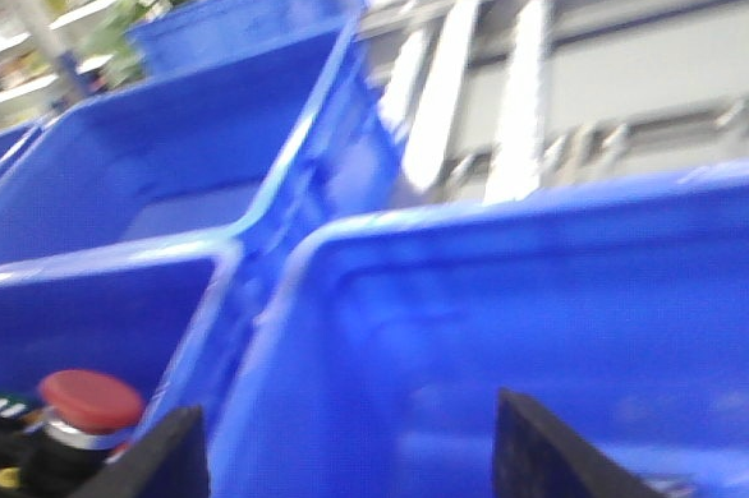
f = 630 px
Tell me the gap between the fingertips and the red button at (91, 400).
[a] 3.0 inches
[b] 5.8 inches
-> b
Please find the distance between the blue crate at (593, 300) and the gripper's fingertips.
[a] 10.9 inches
[b] 2.3 inches
[c] 5.0 inches
-> a
